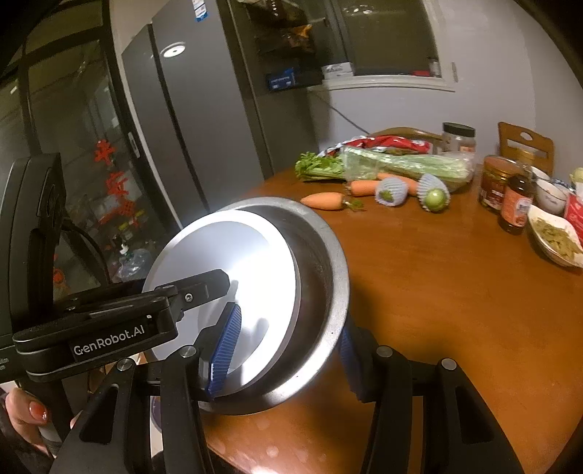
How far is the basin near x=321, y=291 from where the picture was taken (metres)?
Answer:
Its depth is about 0.111 metres.
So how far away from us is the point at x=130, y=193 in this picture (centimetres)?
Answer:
About 131.2 centimetres from the camera.
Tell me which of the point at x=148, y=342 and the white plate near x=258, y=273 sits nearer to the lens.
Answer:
the point at x=148, y=342
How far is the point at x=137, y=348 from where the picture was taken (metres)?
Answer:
0.073 metres from the camera.
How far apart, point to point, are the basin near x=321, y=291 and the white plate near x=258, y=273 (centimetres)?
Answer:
approx 4.6 centimetres
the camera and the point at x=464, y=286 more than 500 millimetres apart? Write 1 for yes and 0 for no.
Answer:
0
